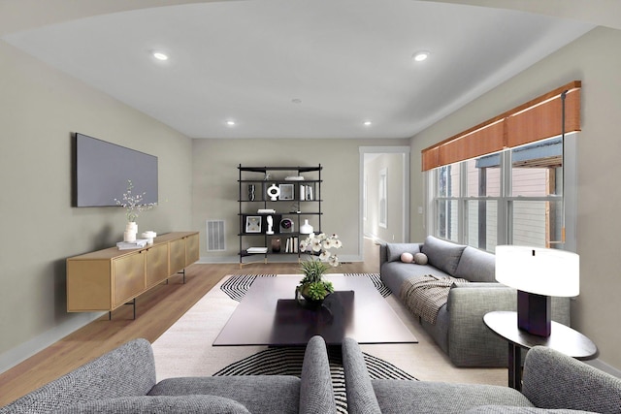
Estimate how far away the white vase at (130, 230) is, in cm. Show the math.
Endpoints: (133, 221), (128, 242)
Physical size ≈ 24.1 cm
Apparent size = √((133 - 128)² + (242 - 221)²) = 22 px
Focal length ≈ 280 px
Depth = focal length · physical size / apparent size = 280 · 24.1 / 22 = 306.7 cm
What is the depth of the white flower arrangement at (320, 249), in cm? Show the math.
Endpoints: (299, 245), (342, 245)
Physical size ≈ 37.0 cm
Apparent size = 342 - 299 = 43 px
Depth = focal length · physical size / apparent size = 280 · 37.0 / 43 = 240.9 cm
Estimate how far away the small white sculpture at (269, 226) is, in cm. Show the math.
Endpoints: (270, 215), (269, 234)
Physical size ≈ 37.3 cm
Apparent size = √((270 - 269)² + (234 - 215)²) = 19 px
Depth = focal length · physical size / apparent size = 280 · 37.3 / 19 = 549.7 cm
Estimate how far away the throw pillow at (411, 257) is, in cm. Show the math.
Endpoints: (400, 257), (422, 258)
Physical size ≈ 29.7 cm
Apparent size = √((422 - 400)² + (258 - 257)²) = 22 px
Depth = focal length · physical size / apparent size = 280 · 29.7 / 22 = 378.0 cm
